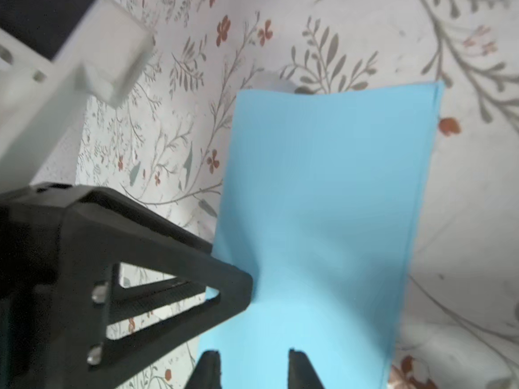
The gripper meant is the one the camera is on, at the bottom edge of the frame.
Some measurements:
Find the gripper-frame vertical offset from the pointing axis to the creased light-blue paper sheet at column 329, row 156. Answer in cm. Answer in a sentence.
The TCP, moving up or down in the gripper's own frame to center on the creased light-blue paper sheet at column 329, row 156, needs to go 4.6 cm up.
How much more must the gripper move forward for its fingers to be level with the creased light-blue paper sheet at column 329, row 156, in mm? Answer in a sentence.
In the gripper's forward direction, the gap from the tips to the creased light-blue paper sheet at column 329, row 156 measures 56 mm.
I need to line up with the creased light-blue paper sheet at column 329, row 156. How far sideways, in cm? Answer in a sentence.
The off-center distance of the creased light-blue paper sheet at column 329, row 156 from the gripper centerline is 3.2 cm right.
